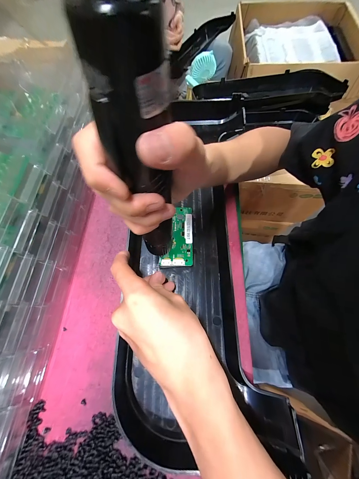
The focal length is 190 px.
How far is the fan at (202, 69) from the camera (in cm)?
75.4
